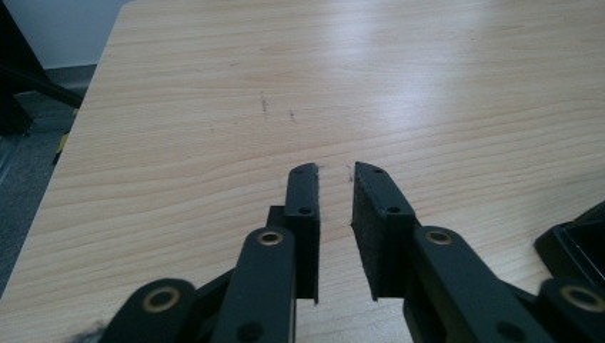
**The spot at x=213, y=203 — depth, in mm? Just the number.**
193

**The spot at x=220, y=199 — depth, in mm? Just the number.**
195

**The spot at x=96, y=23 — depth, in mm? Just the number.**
1200

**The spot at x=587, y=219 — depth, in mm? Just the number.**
153

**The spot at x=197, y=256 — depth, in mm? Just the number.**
169

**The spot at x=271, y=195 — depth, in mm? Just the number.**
198

